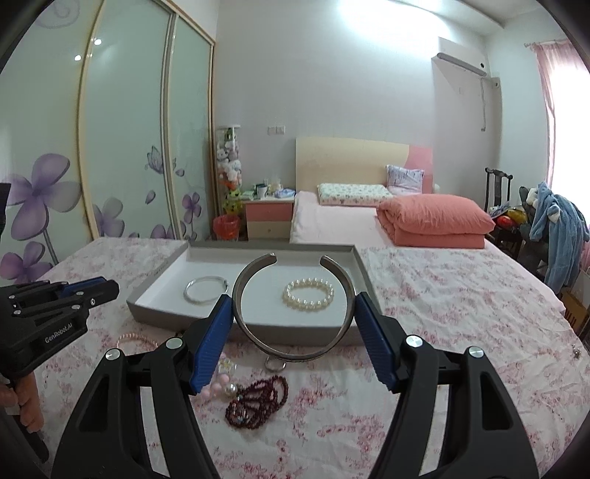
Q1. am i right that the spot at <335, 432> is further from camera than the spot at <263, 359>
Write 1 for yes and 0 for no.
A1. 0

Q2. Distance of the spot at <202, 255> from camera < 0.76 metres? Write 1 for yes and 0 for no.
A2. 1

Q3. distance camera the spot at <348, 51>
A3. 1.71 metres.

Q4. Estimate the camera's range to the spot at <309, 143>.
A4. 2.09 metres.

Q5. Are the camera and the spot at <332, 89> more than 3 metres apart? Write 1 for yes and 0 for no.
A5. 0

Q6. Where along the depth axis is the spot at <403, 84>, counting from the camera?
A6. 1.80 metres.

